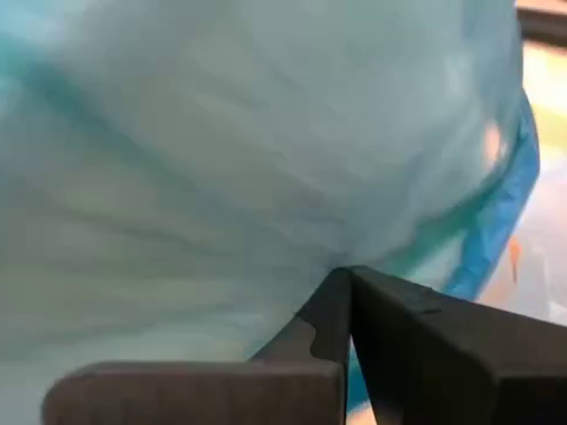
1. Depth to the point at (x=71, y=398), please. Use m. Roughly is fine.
0.04 m
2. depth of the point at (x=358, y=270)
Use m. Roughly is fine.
0.10 m
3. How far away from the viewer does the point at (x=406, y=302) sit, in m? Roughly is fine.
0.07 m
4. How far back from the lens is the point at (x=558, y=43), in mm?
292 mm
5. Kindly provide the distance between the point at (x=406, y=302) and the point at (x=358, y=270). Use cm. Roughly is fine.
3 cm
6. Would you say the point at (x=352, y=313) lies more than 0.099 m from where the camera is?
No
